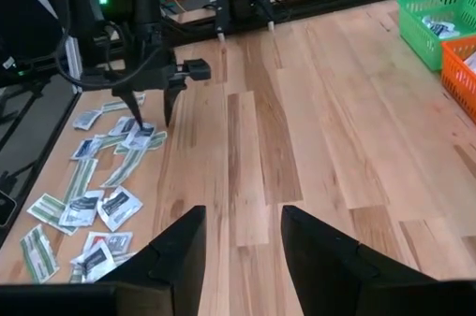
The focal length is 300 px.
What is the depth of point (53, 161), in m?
0.50
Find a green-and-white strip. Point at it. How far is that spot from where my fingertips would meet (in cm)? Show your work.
Where the fingertips would meet: at (248, 215), depth ≈ 10.9 cm
Green-and-white strip: at (39, 257), depth ≈ 37.6 cm
Forward = object depth - fingertip depth = 37.6 - 10.9 = 26.7 cm
Right of the fingertips ≈ -23.5 cm
Down from the fingertips ≈ 9.8 cm
Distance = √(forward² + right² + down²) = √(26.7² + (-23.5)² + 9.8²) = 36.9 cm
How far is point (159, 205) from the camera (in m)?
0.39
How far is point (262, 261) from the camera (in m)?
0.31
